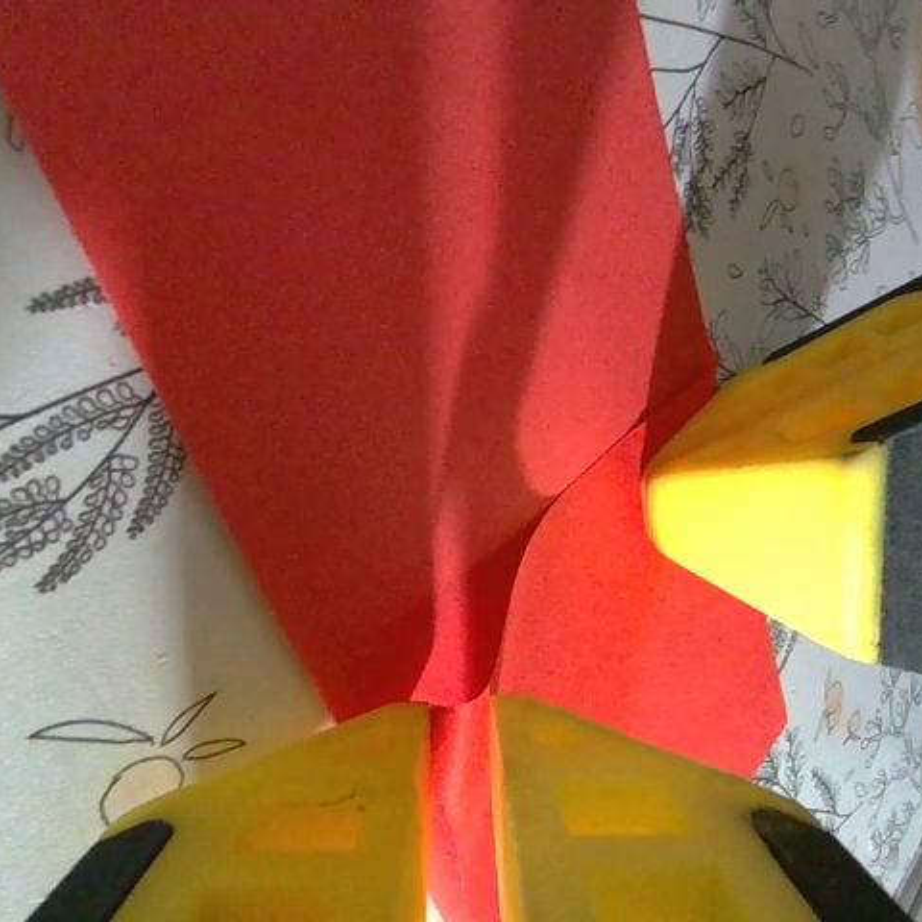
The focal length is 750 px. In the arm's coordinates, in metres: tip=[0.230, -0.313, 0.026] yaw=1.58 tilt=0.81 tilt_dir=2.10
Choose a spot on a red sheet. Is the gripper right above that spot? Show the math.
Red sheet: pixel (379, 225)
Where the gripper would land: (410, 711)
Offset right in the picture ≈ -0.005 m
Offset up in the picture ≈ 0.063 m
Picture right, in the arm's axes = (cos(yaw), sin(yaw)) = (cos(1.58), sin(1.58)) = (-0.009, 1.000)
Picture up, in the arm's axes = (-sin(yaw), cos(yaw)) = (-1.000, -0.009)
Move = offset right × picture right + offset up × picture up = -0.005 × (-0.009, 1.000) + 0.063 × (-1.000, -0.009) = (-0.063, -0.006) m
Target = tip + move = (0.230, -0.313) + (-0.063, -0.006) = (0.167, -0.319) m
Distance to move = √((-0.063)² + (-0.006)²) = 0.063 m
Lined up (within 0.02 m)? 0.063 ≥ 0.02, so no
